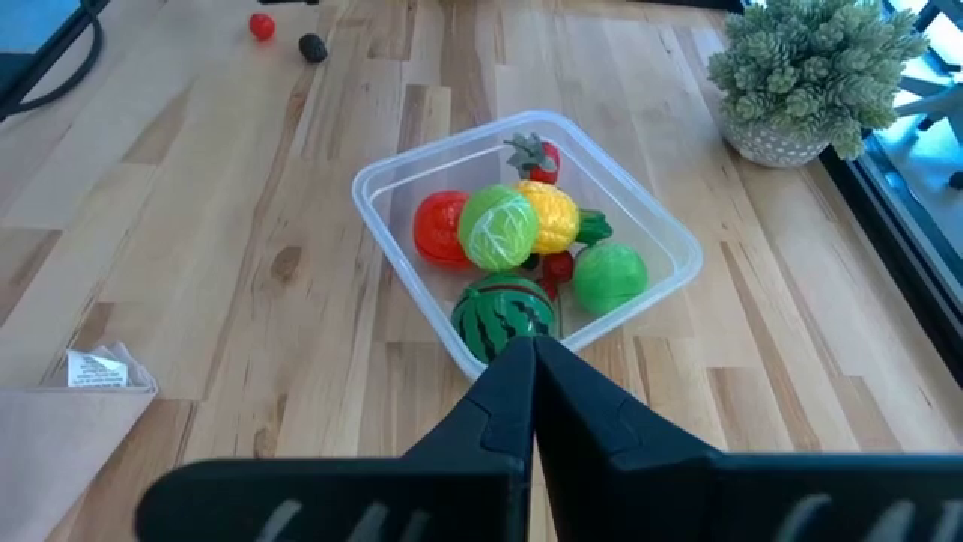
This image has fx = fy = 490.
How should the green fruit @ (610, 279) be displaced, using the camera's left/right, up/down and forward/back directions, so that it sits where the striped green melon ball @ (500, 219) is?
Answer:
left: 0.074 m, up: 0.035 m, back: 0.039 m
Is the striped green melon ball under 0.06 m across? Return a boolean.
Answer:
true
